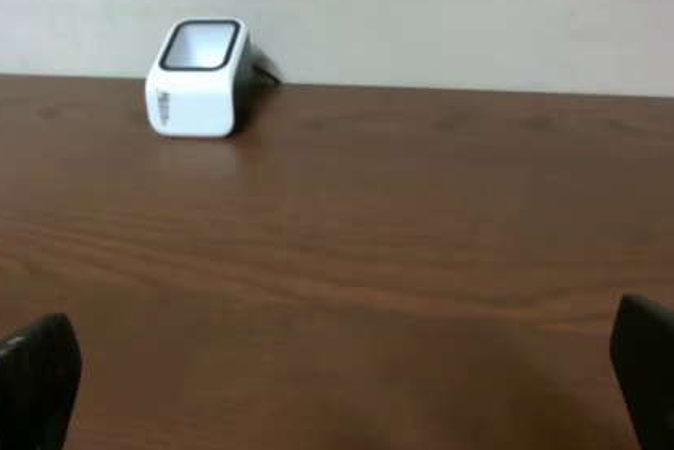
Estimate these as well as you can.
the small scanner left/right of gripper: Left
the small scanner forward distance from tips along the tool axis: 40.5 cm
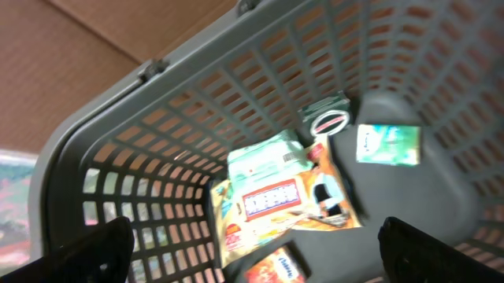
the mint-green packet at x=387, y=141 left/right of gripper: Right
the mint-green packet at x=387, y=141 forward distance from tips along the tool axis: 24.0 cm
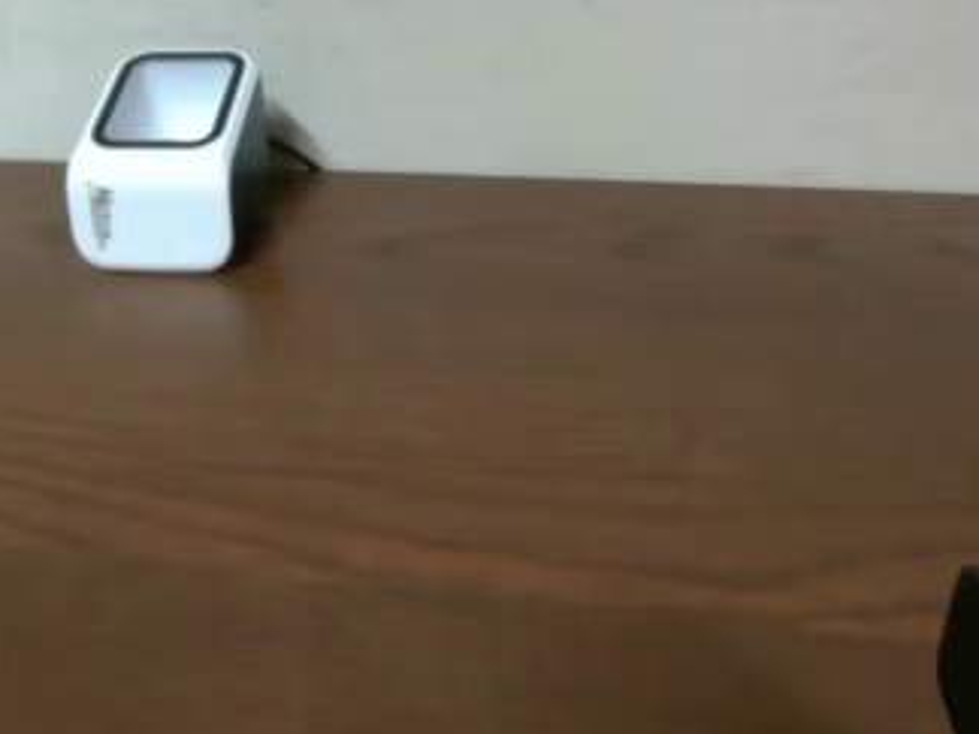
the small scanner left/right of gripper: Left
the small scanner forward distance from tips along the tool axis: 40.5 cm
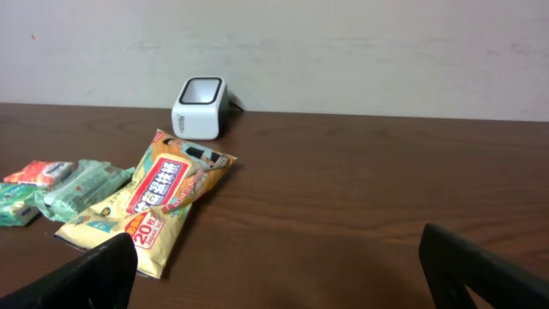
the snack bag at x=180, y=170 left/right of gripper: Left
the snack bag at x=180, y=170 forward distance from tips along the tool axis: 23.0 cm
